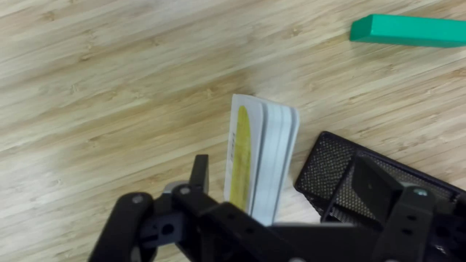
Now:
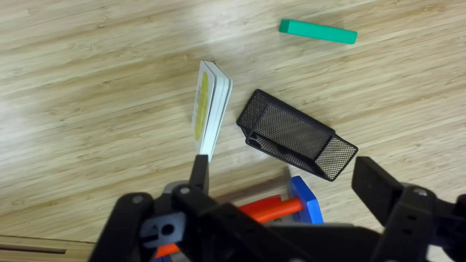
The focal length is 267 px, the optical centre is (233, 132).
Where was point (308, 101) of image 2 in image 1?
[407, 144]
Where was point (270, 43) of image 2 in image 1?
[338, 59]
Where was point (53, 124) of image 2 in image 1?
[20, 207]
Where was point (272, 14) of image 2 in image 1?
[337, 16]
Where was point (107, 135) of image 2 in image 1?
[99, 218]
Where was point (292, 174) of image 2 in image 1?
out of view
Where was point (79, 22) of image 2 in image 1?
[55, 54]
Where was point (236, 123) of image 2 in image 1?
[294, 187]
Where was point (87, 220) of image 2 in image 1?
out of view
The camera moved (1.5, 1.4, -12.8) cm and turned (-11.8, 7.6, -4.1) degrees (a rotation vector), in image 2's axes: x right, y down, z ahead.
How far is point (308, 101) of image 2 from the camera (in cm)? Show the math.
Same point in image 1: (407, 144)
Lens distortion: small
With the camera's turn undone = (407, 144) rotated by (11.8, -7.6, 4.1) degrees = (362, 100)
Disparity in x = 362 - 308 = 54 px
Pixels from centre = 362 - 233 = 129 px
Depth = (focal length × move right - pixels from centre × move ahead) / disparity = (267 × 1.5 - 129 × (-12.8)) / 54 = (400.5 - (-1651.2)) / 54 = 2051.7 / 54 = 38.0 cm
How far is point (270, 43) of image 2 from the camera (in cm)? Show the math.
Same point in image 1: (338, 59)
Lens distortion: small
With the camera's turn undone = (338, 59) rotated by (11.8, -7.6, 4.1) degrees = (312, 7)
Disparity in x = 312 - 270 = 42 px
Pixels from centre = 312 - 233 = 79 px
Depth = (focal length × move right - pixels from centre × move ahead) / disparity = (267 × 1.5 - 79 × (-12.8)) / 42 = (400.5 - (-1011.2)) / 42 = 1411.7 / 42 = 33.6 cm
